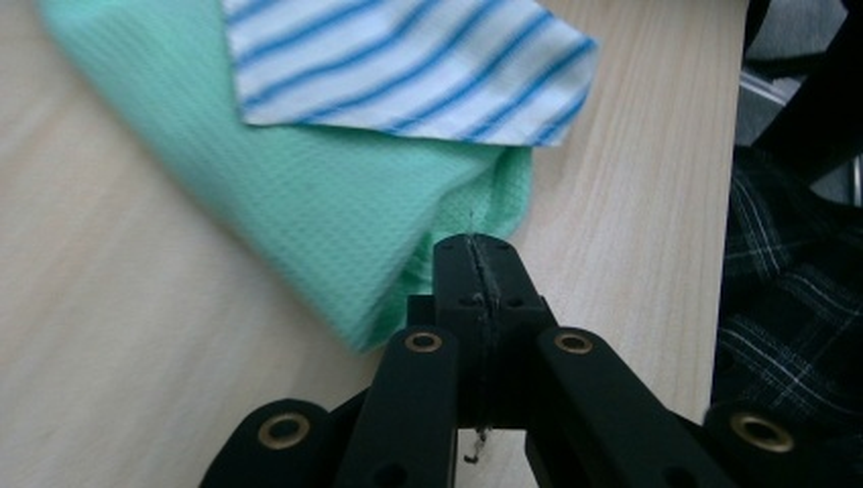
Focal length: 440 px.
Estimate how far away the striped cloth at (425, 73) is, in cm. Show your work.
Real size: about 12.5 cm
Opposite edges: (235, 73), (593, 73)
Size in pixels = 593 - 235 = 358 px
Distance from the camera = focal length * real size / size in pixels = 440 * 12.5 / 358 = 15.4 cm
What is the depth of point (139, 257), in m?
0.12
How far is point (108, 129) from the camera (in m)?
0.14
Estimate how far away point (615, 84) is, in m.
0.18
